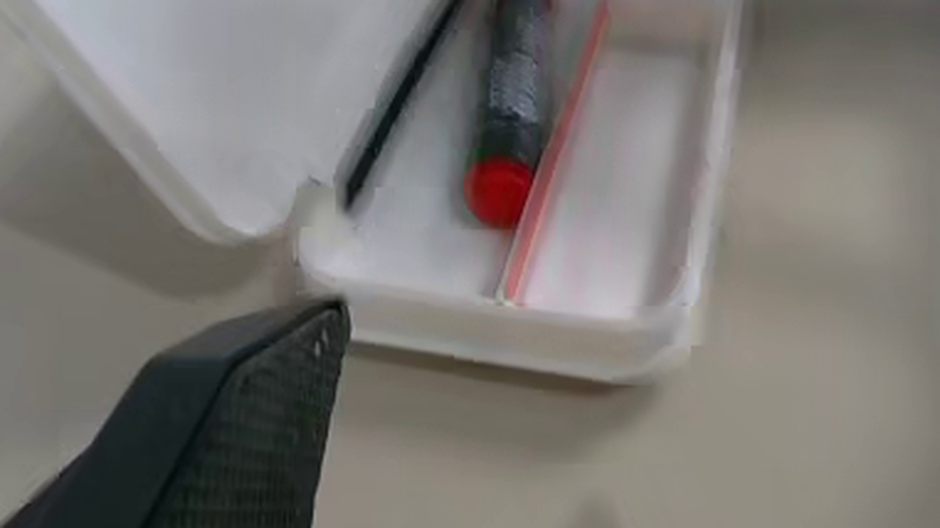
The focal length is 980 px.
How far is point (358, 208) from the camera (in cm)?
23.7
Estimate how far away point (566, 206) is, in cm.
24.0
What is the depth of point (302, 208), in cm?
21.1
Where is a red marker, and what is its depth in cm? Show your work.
Pixel: (509, 70)
Edge pixels: (482, 82), (553, 92)
Span in the image = √((553 − 482)² + (92 − 82)²) = 72 px
Actual span ≈ 1.9 cm
Depth = focal length × actual span / span in the image = 980 × 1.9 / 72 = 25.9 cm
